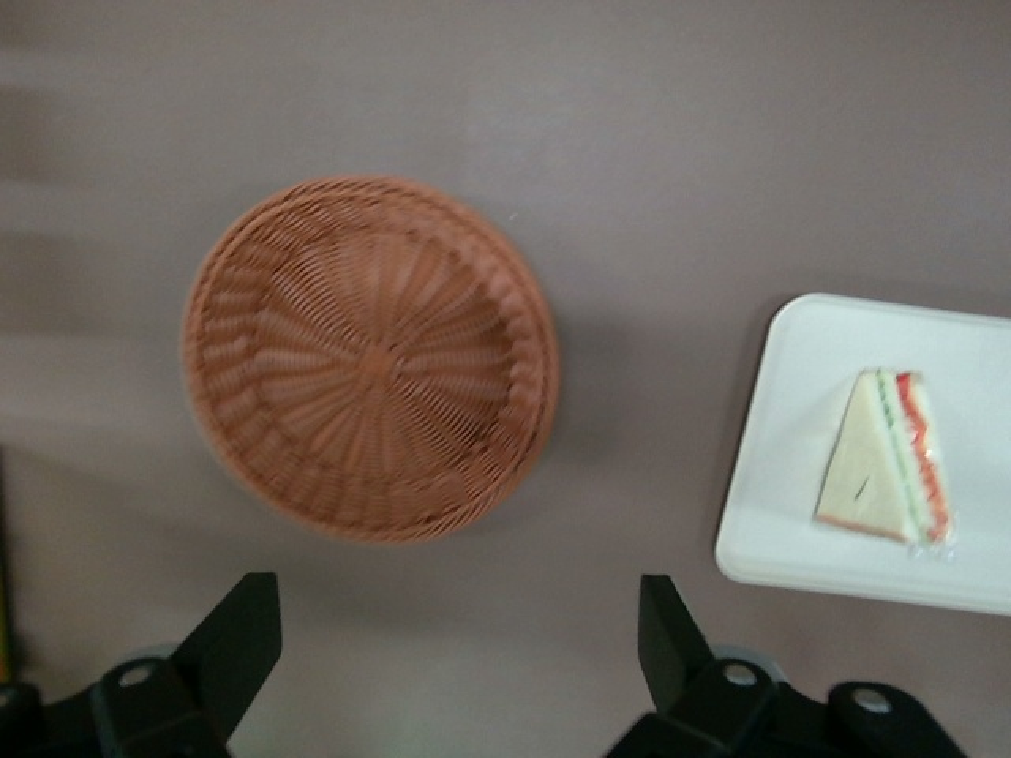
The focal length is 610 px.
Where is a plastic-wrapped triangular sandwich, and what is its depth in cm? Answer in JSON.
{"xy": [882, 488], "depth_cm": 50.2}
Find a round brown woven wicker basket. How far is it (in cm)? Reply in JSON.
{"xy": [370, 348], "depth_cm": 51.2}
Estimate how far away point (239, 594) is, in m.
0.13
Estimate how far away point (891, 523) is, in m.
0.50
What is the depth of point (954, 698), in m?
0.60
